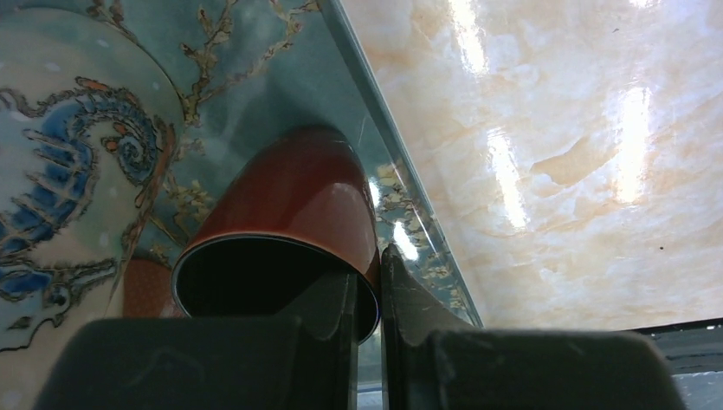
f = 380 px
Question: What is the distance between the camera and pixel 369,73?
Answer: 157 millimeters

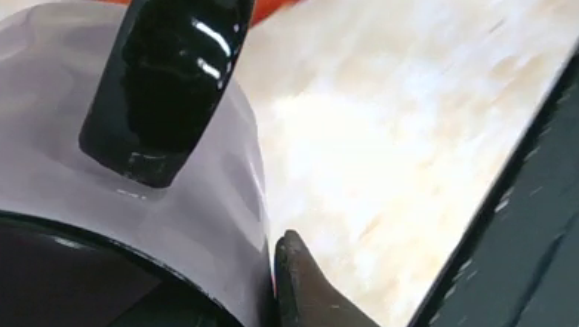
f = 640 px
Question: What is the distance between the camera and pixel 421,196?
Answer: 467 millimeters

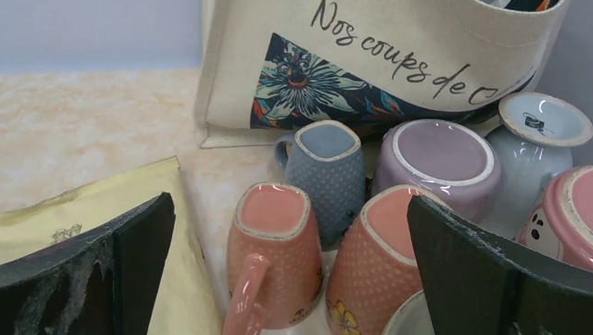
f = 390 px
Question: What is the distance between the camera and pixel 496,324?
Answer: 86 millimeters

